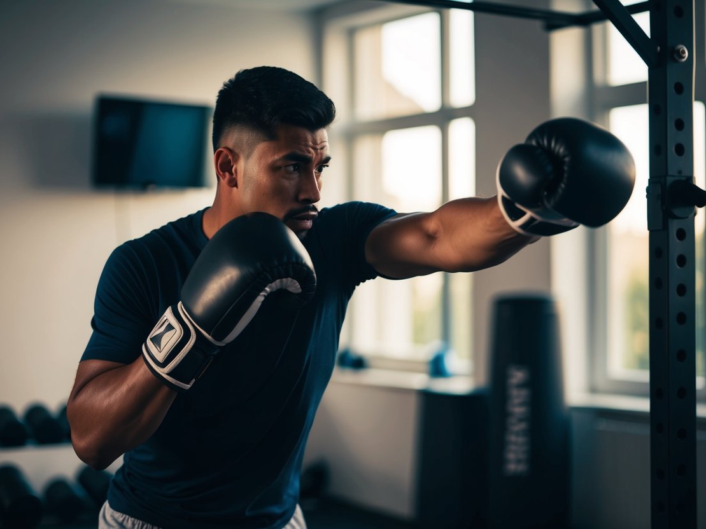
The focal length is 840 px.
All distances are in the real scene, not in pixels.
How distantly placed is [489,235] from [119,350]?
0.69 m

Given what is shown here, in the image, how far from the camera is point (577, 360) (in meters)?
4.01

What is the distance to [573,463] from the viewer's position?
3789 millimetres

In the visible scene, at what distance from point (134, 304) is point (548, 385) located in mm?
2386

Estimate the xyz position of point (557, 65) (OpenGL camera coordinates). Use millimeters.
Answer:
(960, 938, -3922)

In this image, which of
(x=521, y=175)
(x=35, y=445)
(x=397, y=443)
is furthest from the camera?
(x=397, y=443)

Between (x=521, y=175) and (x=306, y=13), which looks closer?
(x=521, y=175)

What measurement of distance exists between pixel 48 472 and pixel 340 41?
10.3ft

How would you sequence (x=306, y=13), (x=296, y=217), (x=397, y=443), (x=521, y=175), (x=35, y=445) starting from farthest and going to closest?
(x=306, y=13) → (x=397, y=443) → (x=35, y=445) → (x=296, y=217) → (x=521, y=175)

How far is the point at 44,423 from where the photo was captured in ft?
11.7

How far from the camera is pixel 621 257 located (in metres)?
4.02

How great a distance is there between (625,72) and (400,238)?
2.71 meters

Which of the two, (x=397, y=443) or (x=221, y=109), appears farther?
(x=397, y=443)

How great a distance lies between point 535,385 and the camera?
11.6 feet

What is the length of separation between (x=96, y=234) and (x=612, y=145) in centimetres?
381

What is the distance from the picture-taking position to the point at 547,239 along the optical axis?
3.93 metres

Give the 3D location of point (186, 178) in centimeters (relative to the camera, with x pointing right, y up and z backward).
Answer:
(-96, 49, -481)

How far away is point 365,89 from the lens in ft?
17.9

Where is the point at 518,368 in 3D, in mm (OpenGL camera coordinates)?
(703, -442, -3548)

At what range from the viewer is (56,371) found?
4.56 m

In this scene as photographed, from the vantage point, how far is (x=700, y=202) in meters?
1.56

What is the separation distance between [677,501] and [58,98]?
3.96 metres
